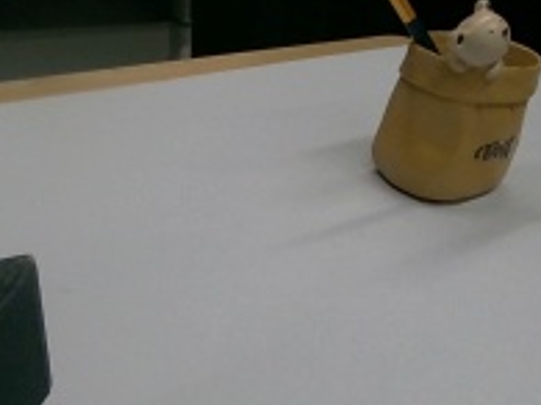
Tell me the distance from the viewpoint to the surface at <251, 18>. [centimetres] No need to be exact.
207
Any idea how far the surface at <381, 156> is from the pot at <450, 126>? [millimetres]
46
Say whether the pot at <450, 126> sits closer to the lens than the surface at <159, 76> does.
Yes
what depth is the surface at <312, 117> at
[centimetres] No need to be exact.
44
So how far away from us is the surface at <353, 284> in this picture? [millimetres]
268
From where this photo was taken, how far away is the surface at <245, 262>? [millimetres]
275
